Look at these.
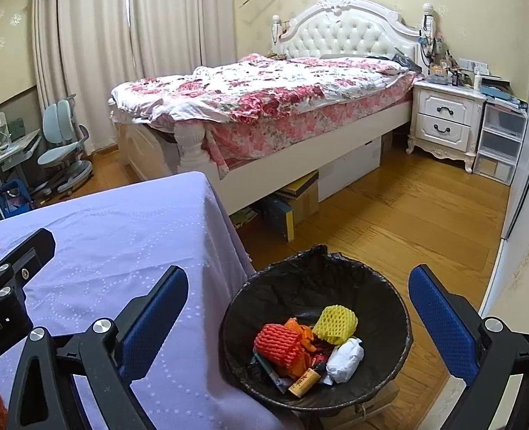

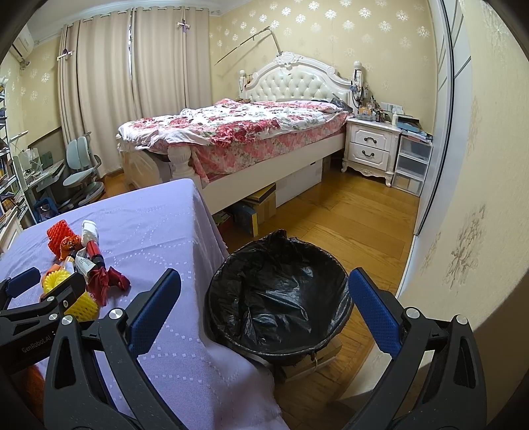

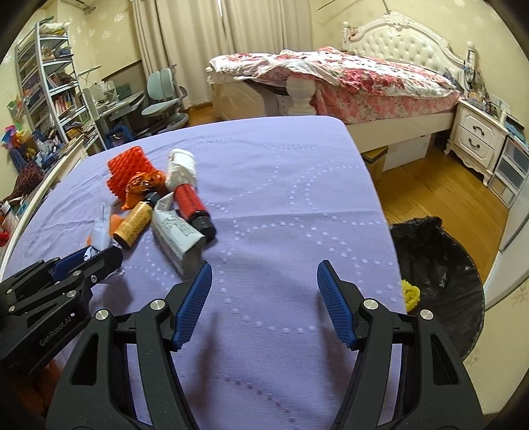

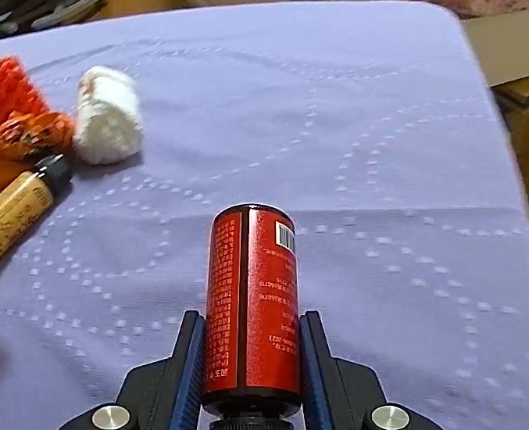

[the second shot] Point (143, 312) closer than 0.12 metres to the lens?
yes
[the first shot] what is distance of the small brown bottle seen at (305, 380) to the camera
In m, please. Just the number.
0.345
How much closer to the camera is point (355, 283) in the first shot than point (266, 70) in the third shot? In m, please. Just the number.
0.152
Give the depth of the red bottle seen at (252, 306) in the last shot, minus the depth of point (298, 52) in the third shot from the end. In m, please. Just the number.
-1.848
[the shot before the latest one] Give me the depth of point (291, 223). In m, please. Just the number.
0.172
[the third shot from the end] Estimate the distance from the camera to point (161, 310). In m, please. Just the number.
0.082
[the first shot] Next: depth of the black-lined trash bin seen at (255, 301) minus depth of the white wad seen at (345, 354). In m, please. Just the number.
0.083
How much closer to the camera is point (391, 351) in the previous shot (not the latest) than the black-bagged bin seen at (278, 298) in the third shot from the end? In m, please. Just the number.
0.378
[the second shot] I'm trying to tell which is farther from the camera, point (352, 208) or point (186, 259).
point (352, 208)
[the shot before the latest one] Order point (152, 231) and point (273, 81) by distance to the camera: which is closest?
point (152, 231)
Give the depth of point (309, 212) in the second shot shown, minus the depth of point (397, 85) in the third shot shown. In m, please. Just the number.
0.743
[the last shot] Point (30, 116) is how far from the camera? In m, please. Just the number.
0.243
